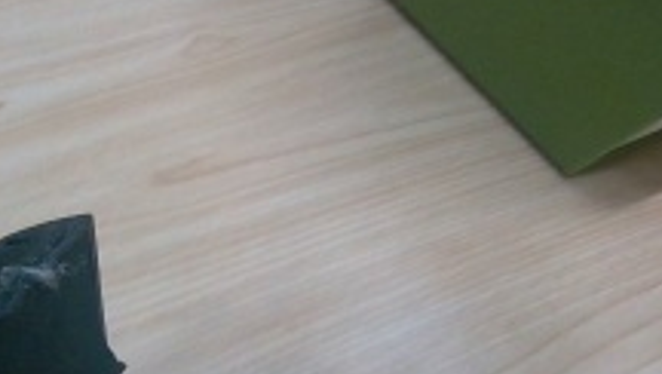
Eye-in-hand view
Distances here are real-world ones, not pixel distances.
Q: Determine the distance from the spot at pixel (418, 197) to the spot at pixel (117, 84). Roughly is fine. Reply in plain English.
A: Straight-line distance, the spot at pixel (418, 197) to the spot at pixel (117, 84): 4 in.
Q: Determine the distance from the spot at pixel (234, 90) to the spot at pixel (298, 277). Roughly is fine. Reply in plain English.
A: Straight-line distance, the spot at pixel (234, 90) to the spot at pixel (298, 277): 3 in.
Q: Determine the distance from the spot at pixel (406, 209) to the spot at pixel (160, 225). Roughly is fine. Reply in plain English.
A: Straight-line distance, the spot at pixel (406, 209) to the spot at pixel (160, 225): 3 in.
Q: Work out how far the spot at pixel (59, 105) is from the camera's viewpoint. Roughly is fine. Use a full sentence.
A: From where the picture was taken, the spot at pixel (59, 105) is about 9 in away.
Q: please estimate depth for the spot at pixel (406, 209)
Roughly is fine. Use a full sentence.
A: The camera is separated from the spot at pixel (406, 209) by 8 in.
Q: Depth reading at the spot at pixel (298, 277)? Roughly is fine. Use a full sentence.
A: In this image, the depth of the spot at pixel (298, 277) is roughly 7 in.
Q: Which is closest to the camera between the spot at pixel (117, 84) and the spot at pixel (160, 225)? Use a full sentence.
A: The nearer to the camera, of the spot at pixel (117, 84) and the spot at pixel (160, 225), is the spot at pixel (160, 225).
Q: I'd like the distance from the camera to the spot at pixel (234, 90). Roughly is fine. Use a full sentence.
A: The distance between the lens and the spot at pixel (234, 90) is 9 in.
